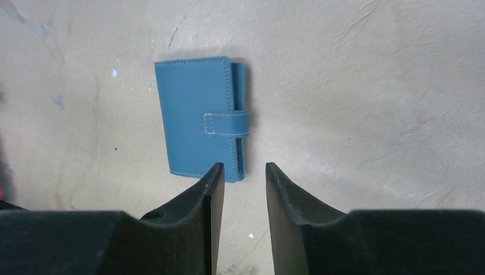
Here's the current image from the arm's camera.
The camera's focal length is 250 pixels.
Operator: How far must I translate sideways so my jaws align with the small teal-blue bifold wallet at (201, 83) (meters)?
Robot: About 0.035 meters left.
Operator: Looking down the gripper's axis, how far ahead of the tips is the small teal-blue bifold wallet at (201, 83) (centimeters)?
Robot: Close to 7.8 centimeters.
